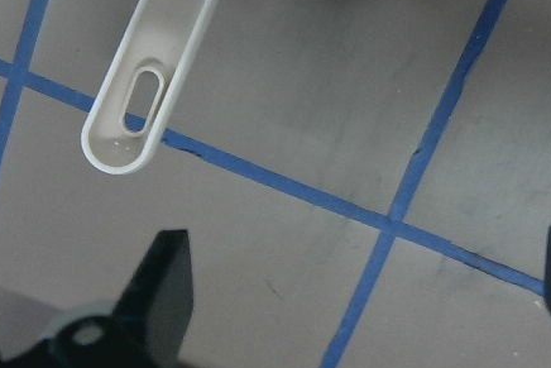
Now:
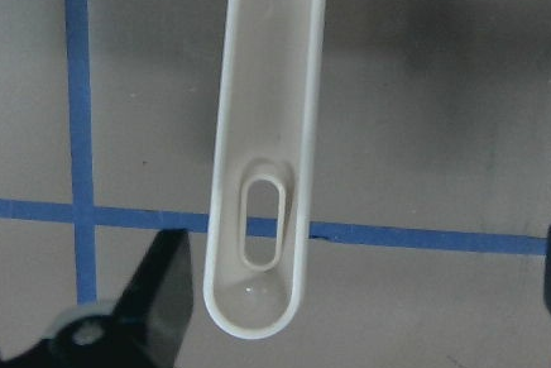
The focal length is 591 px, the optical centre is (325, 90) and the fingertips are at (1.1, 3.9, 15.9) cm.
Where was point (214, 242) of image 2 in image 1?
[100, 99]
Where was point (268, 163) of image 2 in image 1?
[159, 64]
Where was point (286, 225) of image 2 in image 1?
[157, 110]
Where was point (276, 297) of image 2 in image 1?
[133, 154]
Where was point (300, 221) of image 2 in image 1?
[165, 105]
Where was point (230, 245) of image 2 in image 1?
[113, 110]
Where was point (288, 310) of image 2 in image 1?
[137, 160]
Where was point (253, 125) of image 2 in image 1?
[156, 33]
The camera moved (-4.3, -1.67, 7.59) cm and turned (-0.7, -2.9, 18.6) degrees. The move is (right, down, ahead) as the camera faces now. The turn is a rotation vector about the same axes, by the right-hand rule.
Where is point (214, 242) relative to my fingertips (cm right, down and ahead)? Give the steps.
In image 1: (100, 99)
Lens distortion: small
Without the rotation = (100, 99) rotated by (0.7, 2.9, -18.6) degrees = (146, 157)
Disparity in y = 157 - 242 = -85 px
Pixels from centre = 157 - 90 = 67 px
Depth = (focal length * move down - pixels from centre * move ahead) / disparity = (591 * (-1.67) - 67 * 7.59) / (-85) = (-986.97 - 508.53) / (-85) = -1495.5 / (-85) = 17.6 cm
Right of the camera = (x - centre x) * depth / focal length = (214 - 325) * 17.6 / 591 = -3.3 cm
Down from the camera = (y - centre y) * depth / focal length = (242 - 90) * 17.6 / 591 = 4.5 cm
From the fingertips = (right, down, depth) - fingertips = (-3.3, 4.5, 17.6) - (1.1, 3.9, 15.9) = (-4.4, 0.6, 1.7) cm
Between the fingers? maybe
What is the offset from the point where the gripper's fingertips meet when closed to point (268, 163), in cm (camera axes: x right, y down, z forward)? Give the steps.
In image 1: (159, 64)
Lens distortion: small
Without the rotation = (159, 64) rotated by (0.7, 2.9, -18.6) degrees = (190, 106)
Disparity in x = 190 - 268 = -78 px
Pixels from centre = 190 - 325 = -135 px
Depth = (focal length * move right - pixels from centre * move ahead) / disparity = (591 * (-4.3) - (-135) * 7.59) / (-78) = (-2541.3 - (-1024.65)) / (-78) = -1516.65 / (-78) = 19.4 cm
Right of the camera = (x - centre x) * depth / focal length = (268 - 325) * 19.4 / 591 = -1.9 cm
Down from the camera = (y - centre y) * depth / focal length = (163 - 90) * 19.4 / 591 = 2.4 cm
From the fingertips = (right, down, depth) - fingertips = (-1.9, 2.4, 19.4) - (1.1, 3.9, 15.9) = (-3.0, -1.5, 3.5) cm
Between the fingers? no
